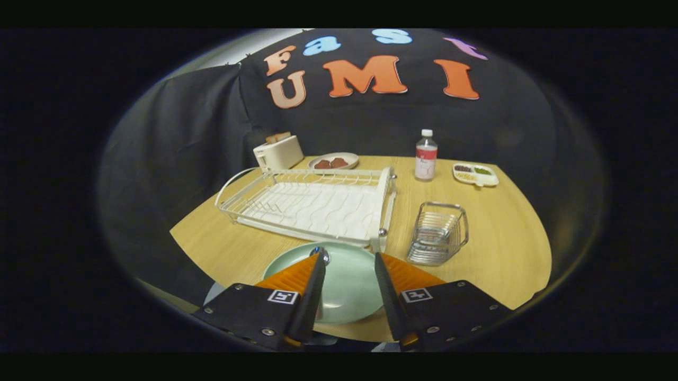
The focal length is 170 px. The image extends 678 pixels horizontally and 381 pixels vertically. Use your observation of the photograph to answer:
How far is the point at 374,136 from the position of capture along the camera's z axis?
668 millimetres

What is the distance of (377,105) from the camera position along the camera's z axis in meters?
0.575

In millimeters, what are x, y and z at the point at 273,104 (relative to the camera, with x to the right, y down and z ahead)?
(-376, -567, 741)

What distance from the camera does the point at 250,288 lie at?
7.5cm

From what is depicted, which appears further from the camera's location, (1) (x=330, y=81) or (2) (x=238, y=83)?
(2) (x=238, y=83)

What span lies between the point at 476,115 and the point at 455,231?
54.8 centimetres

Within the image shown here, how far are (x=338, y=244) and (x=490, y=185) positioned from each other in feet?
1.593

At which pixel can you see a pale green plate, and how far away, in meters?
(347,286), 0.247 meters

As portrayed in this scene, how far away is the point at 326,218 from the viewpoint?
0.402 m

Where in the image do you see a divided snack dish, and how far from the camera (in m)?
[474, 174], 0.435 m

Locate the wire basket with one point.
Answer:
(438, 232)

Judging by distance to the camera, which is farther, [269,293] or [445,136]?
[445,136]

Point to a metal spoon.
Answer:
(315,251)

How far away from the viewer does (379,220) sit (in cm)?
22.5

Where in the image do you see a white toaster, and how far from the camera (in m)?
(277, 152), 0.626 m

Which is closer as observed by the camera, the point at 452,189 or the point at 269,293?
the point at 269,293

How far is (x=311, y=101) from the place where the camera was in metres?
0.660

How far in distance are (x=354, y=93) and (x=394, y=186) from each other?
0.465 m

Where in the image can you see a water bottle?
(426, 156)

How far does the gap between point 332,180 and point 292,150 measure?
0.288 meters

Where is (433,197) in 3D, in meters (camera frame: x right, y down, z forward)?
(0.238, 0.000, 0.418)

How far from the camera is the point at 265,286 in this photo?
88 millimetres

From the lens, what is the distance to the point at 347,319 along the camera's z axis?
0.190 metres
